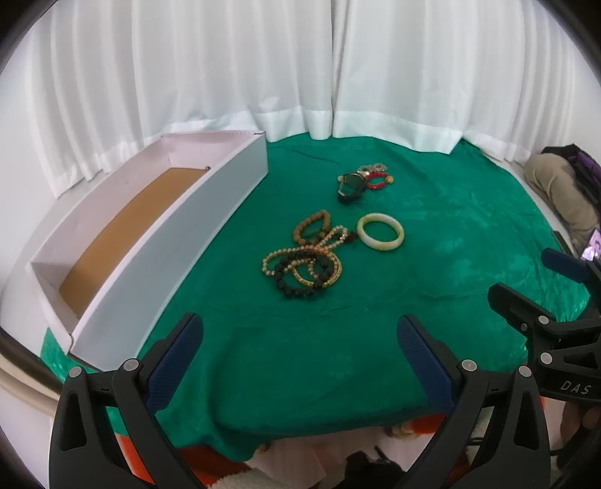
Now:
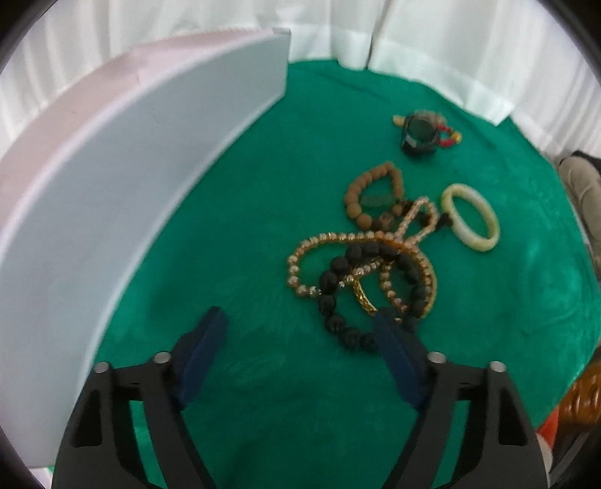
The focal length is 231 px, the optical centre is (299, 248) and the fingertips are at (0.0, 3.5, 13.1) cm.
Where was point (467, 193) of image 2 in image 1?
[381, 217]
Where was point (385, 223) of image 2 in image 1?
[312, 242]
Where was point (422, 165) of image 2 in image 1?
[349, 206]
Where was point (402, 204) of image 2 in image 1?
[325, 231]
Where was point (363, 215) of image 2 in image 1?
[301, 239]
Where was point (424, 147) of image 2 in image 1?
[352, 195]
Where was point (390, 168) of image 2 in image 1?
[323, 213]
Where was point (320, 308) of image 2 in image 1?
[275, 279]
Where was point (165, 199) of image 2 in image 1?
[201, 242]
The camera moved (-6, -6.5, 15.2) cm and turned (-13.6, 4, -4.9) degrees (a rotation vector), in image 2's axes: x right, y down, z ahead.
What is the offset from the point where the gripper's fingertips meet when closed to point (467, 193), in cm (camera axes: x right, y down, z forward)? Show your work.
In image 1: (381, 217)
Lens distortion: too large to triangulate
Depth by eye: about 18.6 cm
Right of the camera: about 17.1 cm
Down from the camera: about -5.7 cm
Offset = (right, down, depth) - fingertips = (17.1, -5.7, 18.6) - (0.0, 3.5, 13.1) = (17.1, -9.2, 5.5) cm
Between the fingers? no
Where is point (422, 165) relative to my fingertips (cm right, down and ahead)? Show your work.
In image 1: (349, 206)
Lens distortion: too large to triangulate
Depth by eye: about 20.7 cm
Right of the camera: about 12.9 cm
Down from the camera: about -8.8 cm
Offset = (right, down, depth) - fingertips = (12.9, -8.8, 20.7) - (0.0, 3.5, 13.1) = (12.9, -12.3, 7.6) cm
Between the fingers? no
